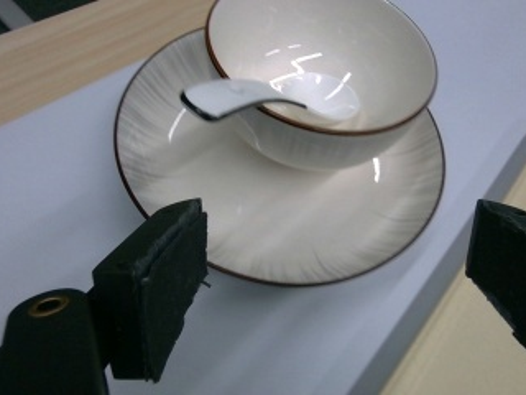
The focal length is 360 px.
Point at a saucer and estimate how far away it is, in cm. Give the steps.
Pixel: (309, 226)
Edges: (117, 116), (423, 226)
Size in the image = √((423 − 117)² + (226 − 116)²) = 325 px
Real size ≈ 16.6 cm
Distance = focal length × real size / size in the image = 360 × 16.6 / 325 = 18.4 cm
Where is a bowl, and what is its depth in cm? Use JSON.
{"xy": [285, 43], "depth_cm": 20.9}
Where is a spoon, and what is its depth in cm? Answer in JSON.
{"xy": [314, 91], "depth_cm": 21.4}
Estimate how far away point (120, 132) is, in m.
0.18
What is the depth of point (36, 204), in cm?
18.2
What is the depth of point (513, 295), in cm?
8.1
